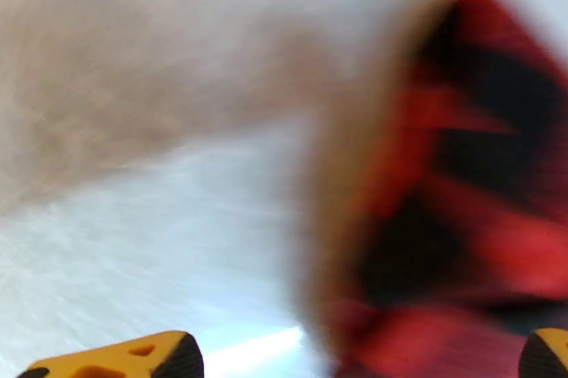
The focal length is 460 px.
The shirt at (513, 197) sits 7.9 cm from the gripper's fingertips.
